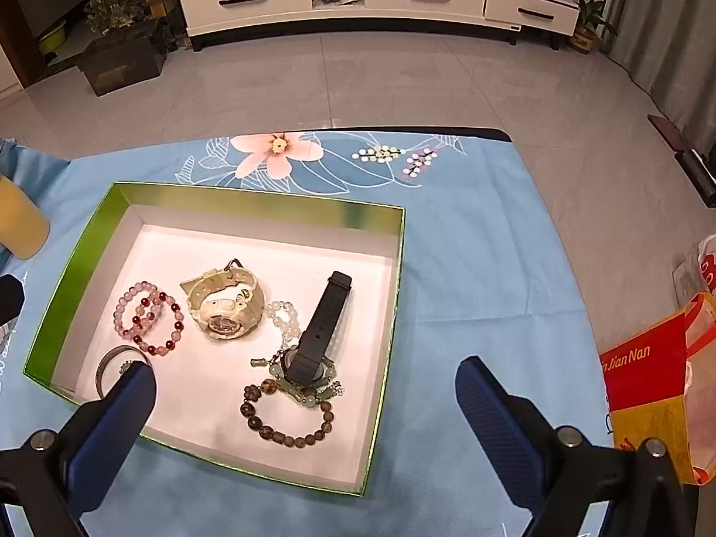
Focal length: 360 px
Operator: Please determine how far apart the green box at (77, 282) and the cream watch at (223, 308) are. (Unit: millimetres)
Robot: Looks like 147mm.
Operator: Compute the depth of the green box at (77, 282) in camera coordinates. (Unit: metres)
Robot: That's 0.280m.
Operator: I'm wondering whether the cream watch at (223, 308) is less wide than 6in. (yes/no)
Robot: yes
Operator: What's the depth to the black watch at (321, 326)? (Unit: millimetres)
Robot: 264mm.
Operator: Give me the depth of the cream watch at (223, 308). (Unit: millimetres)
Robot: Depth: 271mm.
